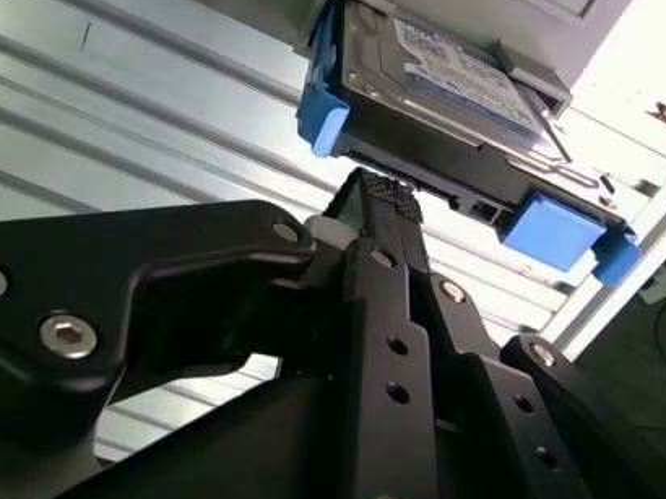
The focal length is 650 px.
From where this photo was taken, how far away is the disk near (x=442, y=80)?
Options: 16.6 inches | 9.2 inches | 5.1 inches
9.2 inches
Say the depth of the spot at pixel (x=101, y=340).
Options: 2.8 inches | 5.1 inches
2.8 inches
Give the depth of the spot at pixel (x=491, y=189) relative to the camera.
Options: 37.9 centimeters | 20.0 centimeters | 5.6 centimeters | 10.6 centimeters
20.0 centimeters
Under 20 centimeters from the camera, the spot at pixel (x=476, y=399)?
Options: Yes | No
Yes
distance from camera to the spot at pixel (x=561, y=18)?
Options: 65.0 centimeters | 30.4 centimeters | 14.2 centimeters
30.4 centimeters
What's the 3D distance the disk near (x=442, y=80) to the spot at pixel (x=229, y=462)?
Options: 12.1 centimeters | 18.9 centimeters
18.9 centimeters
